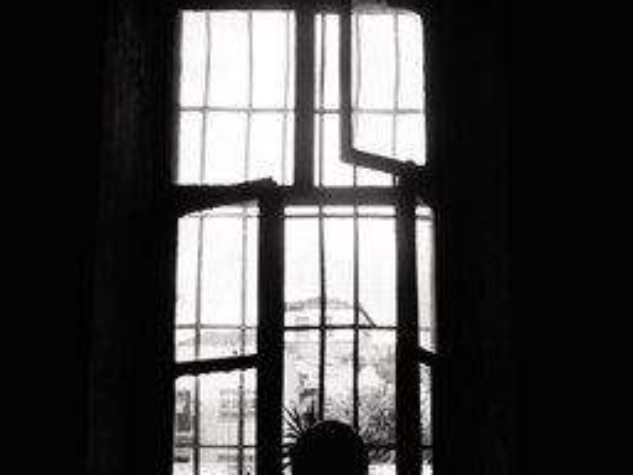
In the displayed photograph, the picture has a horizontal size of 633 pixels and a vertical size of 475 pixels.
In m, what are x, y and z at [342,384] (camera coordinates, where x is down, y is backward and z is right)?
(0.43, -2.56, 0.07)

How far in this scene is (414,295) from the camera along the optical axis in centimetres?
237

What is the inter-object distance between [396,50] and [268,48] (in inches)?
16.6

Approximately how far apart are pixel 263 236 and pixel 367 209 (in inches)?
17.3

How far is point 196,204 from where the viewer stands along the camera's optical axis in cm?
266

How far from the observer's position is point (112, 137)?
2129 millimetres

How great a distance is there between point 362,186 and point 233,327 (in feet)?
1.89

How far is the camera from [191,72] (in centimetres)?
291

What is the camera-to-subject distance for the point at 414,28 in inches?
114

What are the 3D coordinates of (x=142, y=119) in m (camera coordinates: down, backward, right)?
(-0.33, -2.55, -0.49)

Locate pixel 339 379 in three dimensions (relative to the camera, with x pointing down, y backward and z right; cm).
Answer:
(41, -256, 7)

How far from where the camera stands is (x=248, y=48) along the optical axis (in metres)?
2.95

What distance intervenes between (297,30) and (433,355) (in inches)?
40.7

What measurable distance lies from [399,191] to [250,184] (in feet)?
1.37

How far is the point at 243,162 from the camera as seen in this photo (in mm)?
2837

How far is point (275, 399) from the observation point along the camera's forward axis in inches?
86.9

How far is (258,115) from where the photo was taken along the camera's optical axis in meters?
2.91
